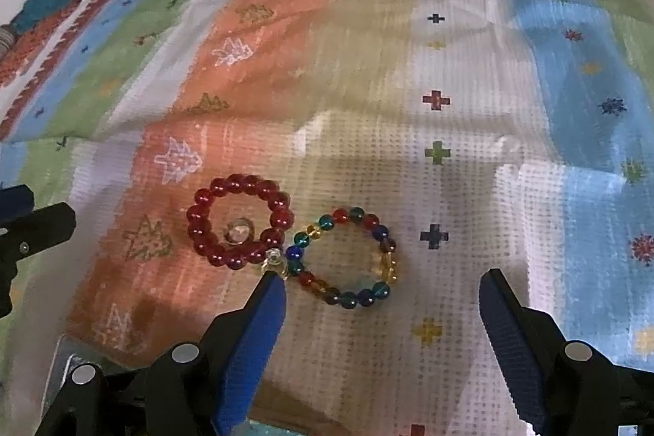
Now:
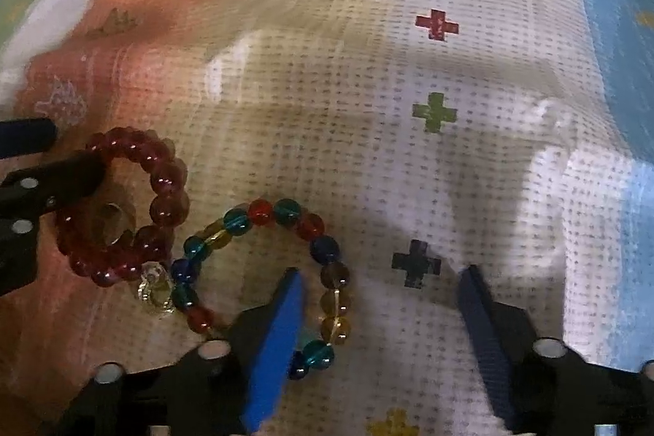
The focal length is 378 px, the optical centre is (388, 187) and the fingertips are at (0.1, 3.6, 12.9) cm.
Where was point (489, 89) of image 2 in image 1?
[468, 135]
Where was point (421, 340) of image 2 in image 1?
[440, 276]
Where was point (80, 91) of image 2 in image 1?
[195, 148]
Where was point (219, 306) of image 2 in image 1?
[318, 271]
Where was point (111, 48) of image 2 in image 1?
[219, 120]
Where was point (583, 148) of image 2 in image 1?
[528, 162]
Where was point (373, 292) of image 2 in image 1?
[410, 253]
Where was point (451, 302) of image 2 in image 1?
[458, 254]
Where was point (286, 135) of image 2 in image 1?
[352, 173]
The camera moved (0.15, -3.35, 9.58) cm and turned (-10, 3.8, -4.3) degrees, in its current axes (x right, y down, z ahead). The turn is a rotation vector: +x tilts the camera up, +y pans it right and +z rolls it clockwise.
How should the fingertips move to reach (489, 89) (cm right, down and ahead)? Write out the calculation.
Same point in image 1: (468, 135)
Lens distortion: small
Corrected for the turn = (468, 135) rotated by (10, -3.8, 4.3) degrees = (451, 72)
Shift in x = 451 − 489 = -38 px
Pixels from centre = 451 − 388 = 63 px
Depth = (focal length × move right − pixels from centre × move ahead) ÷ shift = (378 × 0.15 − 63 × 9.58) ÷ (-38) = (56.7 − 603.54) ÷ (-38) = -546.84 ÷ (-38) = 14.4 cm
Right of the camera ≈ 4.0 cm
Down from the camera ≈ -3.9 cm
From the fingertips = (right, down, depth) − fingertips = (4.0, -3.9, 14.4) − (0.1, 3.6, 12.9) = (3.9, -7.5, 1.5) cm
Is that point where the fingertips would close? no
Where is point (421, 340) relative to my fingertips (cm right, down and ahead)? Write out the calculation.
Same point in image 1: (440, 276)
Lens distortion: small
Corrected for the turn = (440, 276) rotated by (10, -3.8, 4.3) degrees = (409, 211)
Shift in y = 211 − 340 = -129 px
Pixels from centre = 211 − 187 = 24 px
Depth = (focal length × move down − pixels from centre × move ahead) ÷ shift = (378 × (-3.35) − 24 × 9.58) ÷ (-129) = (-1266.3 − 229.92) ÷ (-129) = -1496.22 ÷ (-129) = 11.6 cm
Right of the camera ≈ 1.1 cm
Down from the camera ≈ 5.0 cm
From the fingertips = (right, down, depth) − fingertips = (1.1, 5.0, 11.6) − (0.1, 3.6, 12.9) = (1.0, 1.4, -1.3) cm
Is that point where the fingertips would close? yes
